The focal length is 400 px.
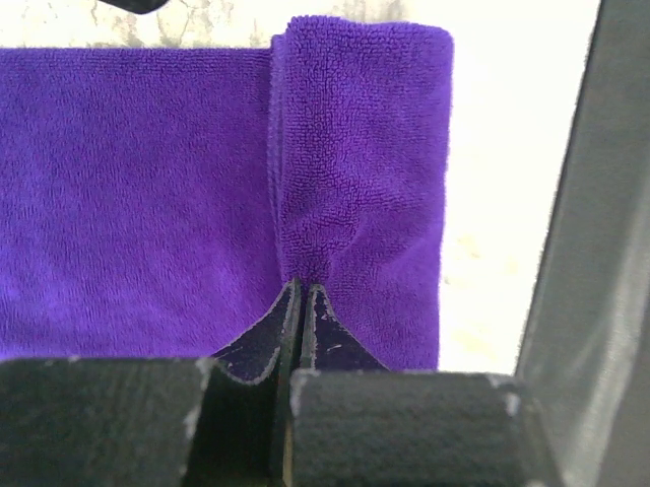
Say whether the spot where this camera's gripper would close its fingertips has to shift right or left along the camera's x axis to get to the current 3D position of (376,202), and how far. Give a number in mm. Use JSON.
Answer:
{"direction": "right", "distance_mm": 26}

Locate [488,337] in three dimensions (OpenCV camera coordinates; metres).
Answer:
(0.092, 0.051, 0.221)

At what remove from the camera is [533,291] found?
0.217 metres

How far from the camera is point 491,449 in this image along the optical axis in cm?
2.9

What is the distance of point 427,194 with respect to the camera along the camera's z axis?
0.161 meters

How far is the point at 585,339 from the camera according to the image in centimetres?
22.4

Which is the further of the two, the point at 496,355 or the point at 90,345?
the point at 496,355

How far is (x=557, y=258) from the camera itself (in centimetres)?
21.3

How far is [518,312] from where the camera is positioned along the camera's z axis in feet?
0.719

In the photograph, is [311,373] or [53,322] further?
[53,322]

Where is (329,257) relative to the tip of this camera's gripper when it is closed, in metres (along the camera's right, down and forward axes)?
(0.008, -0.013, 0.007)

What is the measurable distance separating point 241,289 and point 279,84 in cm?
9.5

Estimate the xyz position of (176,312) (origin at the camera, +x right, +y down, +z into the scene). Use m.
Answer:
(-0.072, 0.033, 0.195)

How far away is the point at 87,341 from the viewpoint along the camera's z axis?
0.195m

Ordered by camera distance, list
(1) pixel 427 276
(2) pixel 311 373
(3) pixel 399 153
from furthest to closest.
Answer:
(1) pixel 427 276
(3) pixel 399 153
(2) pixel 311 373

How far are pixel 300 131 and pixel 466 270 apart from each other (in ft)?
0.396

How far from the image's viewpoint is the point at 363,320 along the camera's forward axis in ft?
0.558

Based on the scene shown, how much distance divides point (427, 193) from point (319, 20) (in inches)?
2.97

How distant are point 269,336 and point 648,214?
223 millimetres

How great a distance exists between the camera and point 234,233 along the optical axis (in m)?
0.188

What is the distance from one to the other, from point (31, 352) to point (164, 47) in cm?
15.9

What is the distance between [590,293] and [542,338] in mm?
36

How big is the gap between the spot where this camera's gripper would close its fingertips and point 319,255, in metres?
0.016

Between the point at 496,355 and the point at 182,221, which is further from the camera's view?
the point at 496,355

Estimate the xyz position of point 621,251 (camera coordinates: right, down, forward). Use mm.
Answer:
(161, 3, 213)

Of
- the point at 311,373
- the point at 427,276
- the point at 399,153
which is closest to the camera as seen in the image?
the point at 311,373

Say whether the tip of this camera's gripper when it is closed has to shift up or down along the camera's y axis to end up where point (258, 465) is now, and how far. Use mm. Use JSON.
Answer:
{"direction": "down", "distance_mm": 17}
